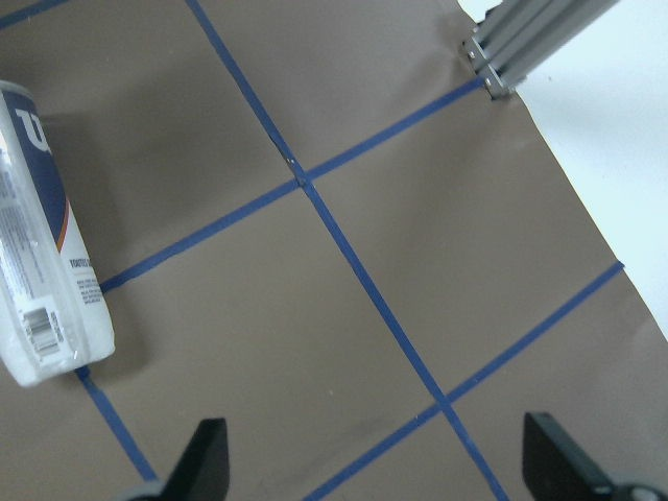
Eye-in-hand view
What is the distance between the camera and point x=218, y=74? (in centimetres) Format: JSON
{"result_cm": 43.6}

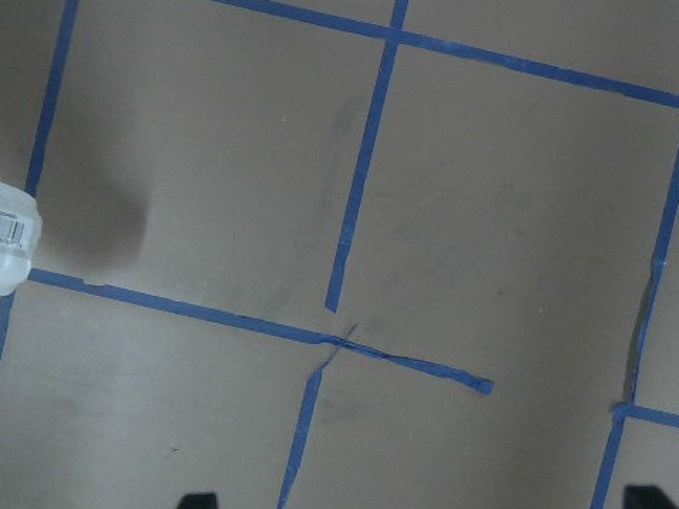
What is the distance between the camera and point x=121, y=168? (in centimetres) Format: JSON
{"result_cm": 51.3}

